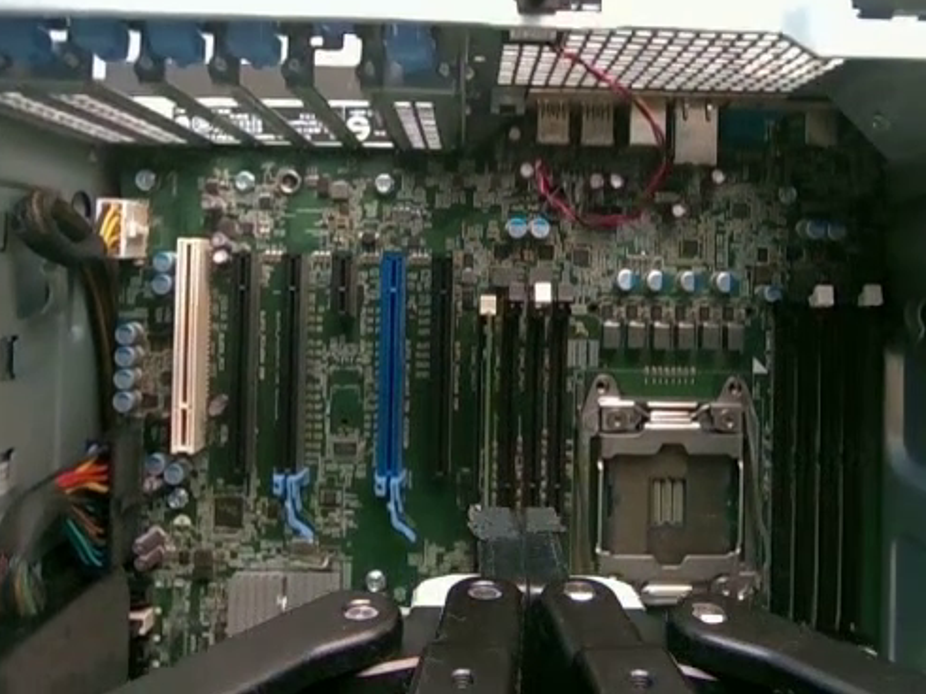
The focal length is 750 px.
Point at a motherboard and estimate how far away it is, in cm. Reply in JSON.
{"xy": [387, 363], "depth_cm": 30.3}
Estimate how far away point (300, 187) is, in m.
0.31
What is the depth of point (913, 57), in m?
0.18
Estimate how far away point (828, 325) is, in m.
0.31
